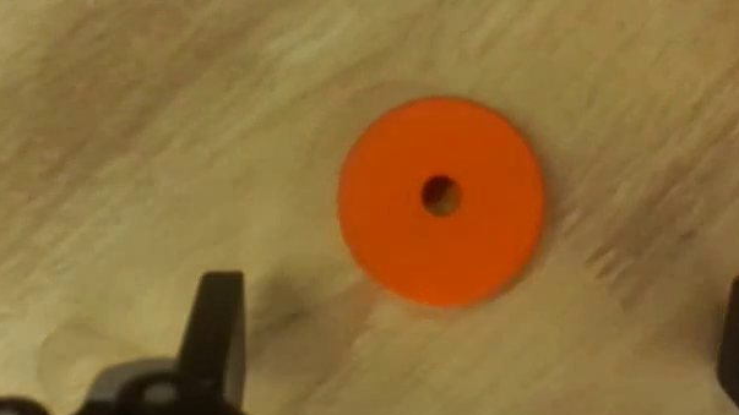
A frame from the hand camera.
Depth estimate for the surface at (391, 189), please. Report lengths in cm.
15.9 centimetres.
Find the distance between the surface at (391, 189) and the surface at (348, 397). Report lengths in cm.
4.0 centimetres.
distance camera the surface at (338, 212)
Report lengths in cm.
16.2 centimetres.
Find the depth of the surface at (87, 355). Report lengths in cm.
16.7 centimetres.
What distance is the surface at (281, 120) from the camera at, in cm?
16.9 centimetres.
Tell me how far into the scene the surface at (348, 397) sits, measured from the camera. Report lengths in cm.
16.8 centimetres.
